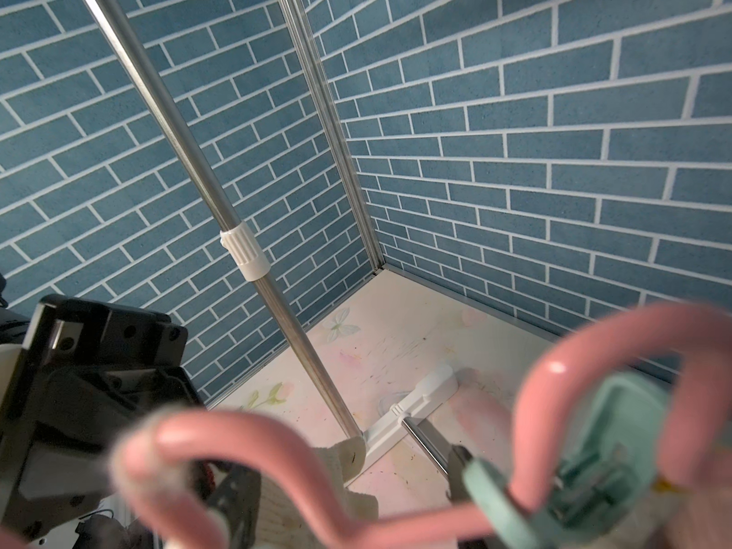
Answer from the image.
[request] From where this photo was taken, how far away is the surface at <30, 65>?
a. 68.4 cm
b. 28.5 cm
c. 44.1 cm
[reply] c
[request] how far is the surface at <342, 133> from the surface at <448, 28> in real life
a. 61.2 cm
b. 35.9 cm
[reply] b
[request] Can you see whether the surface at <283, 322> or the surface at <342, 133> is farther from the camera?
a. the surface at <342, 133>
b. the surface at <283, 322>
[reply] a
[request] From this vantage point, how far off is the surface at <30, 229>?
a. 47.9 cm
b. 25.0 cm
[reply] a
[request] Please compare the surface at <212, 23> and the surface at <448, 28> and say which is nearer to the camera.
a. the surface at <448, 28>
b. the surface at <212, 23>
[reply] a
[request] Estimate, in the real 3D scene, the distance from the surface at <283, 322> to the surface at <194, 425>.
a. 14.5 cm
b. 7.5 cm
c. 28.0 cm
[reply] c
